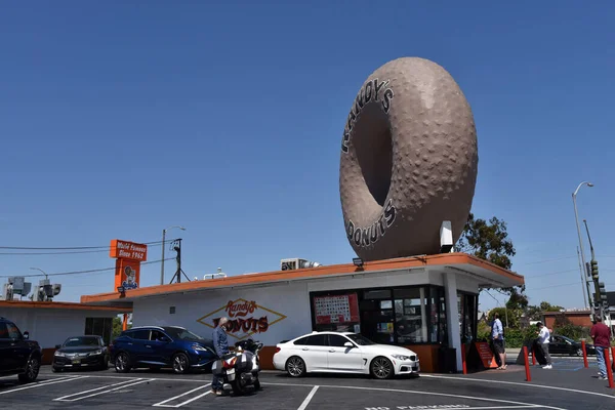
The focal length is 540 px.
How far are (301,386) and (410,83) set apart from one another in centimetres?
1031

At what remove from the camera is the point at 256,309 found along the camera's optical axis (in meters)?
21.0

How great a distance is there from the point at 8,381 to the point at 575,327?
46.7m

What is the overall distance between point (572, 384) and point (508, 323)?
181ft

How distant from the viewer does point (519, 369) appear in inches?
742

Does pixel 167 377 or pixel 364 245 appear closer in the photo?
pixel 167 377

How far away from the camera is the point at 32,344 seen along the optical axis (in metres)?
16.1

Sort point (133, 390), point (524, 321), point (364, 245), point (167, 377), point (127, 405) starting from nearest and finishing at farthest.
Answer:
point (127, 405), point (133, 390), point (167, 377), point (364, 245), point (524, 321)

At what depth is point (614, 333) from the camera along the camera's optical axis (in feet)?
200

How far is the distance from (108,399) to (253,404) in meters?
3.67

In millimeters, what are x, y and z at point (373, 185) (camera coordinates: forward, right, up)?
(21344, 2601, 786)

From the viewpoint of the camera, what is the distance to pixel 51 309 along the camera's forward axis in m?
27.0

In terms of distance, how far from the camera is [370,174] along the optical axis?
21.4m

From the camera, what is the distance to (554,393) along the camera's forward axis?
40.7ft

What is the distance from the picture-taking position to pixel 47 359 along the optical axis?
2667 cm

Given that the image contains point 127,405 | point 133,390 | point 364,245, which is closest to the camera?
point 127,405

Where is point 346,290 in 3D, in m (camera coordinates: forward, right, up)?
(18.69, 1.36, -2.95)

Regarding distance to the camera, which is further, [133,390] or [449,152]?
[449,152]

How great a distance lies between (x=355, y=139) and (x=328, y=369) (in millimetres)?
9517

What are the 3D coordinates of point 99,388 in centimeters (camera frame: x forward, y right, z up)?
(1416, -542, -480)

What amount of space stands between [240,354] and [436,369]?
7320mm

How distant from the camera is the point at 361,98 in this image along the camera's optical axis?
68.7ft

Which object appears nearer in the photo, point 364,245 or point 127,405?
point 127,405
